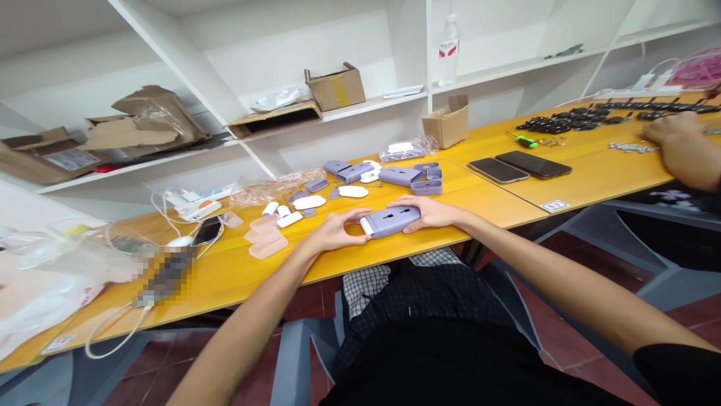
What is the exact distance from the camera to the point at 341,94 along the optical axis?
75.0cm

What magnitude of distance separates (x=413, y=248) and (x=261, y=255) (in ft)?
1.086

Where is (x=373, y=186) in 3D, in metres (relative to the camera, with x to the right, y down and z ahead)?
(0.040, -0.071, 0.578)

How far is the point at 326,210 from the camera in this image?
1.918 ft

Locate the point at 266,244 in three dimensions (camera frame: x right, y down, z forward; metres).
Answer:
(-0.216, 0.125, 0.443)

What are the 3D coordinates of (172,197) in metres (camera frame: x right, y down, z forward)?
(-0.713, -0.029, 0.738)

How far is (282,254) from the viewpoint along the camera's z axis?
0.444 meters

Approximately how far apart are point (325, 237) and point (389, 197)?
24.6 cm

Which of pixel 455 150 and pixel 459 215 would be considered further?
pixel 455 150

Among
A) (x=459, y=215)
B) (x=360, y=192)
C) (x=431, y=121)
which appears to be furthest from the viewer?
(x=431, y=121)

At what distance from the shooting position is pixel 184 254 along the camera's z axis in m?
0.493

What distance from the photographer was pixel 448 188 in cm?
48.3

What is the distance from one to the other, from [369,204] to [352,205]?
0.184 ft

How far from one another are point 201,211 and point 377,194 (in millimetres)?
626

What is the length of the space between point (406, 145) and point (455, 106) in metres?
0.262

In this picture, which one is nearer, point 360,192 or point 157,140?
point 360,192

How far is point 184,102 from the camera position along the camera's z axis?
0.680 m

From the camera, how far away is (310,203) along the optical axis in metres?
0.568

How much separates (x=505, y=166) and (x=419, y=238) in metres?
0.375

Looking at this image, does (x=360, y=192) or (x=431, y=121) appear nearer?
(x=360, y=192)

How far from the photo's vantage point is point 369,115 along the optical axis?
0.936m

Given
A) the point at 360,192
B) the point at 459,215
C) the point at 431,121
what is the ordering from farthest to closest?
1. the point at 431,121
2. the point at 360,192
3. the point at 459,215

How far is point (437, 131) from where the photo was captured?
2.074 ft
